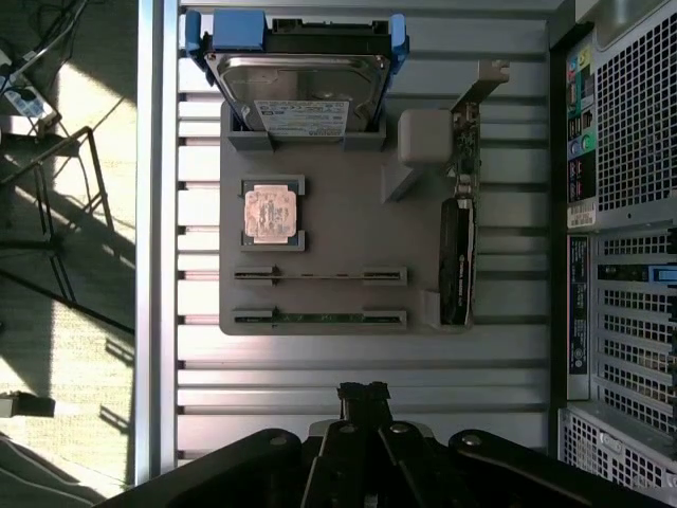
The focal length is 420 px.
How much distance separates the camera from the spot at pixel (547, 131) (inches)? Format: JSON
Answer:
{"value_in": 14.8}
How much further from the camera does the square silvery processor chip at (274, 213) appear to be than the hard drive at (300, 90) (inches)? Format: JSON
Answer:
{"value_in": 3.8}
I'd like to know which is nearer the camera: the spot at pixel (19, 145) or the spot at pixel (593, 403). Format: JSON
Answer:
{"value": "spot at pixel (593, 403)"}
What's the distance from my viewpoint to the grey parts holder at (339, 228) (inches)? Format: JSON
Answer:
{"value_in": 14.3}
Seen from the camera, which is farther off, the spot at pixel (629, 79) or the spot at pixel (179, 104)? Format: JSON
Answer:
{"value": "spot at pixel (179, 104)"}
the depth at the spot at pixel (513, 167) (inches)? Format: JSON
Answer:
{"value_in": 14.7}
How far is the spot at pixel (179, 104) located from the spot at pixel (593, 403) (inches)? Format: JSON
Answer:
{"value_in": 17.4}
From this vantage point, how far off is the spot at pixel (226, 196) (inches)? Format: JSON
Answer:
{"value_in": 14.3}
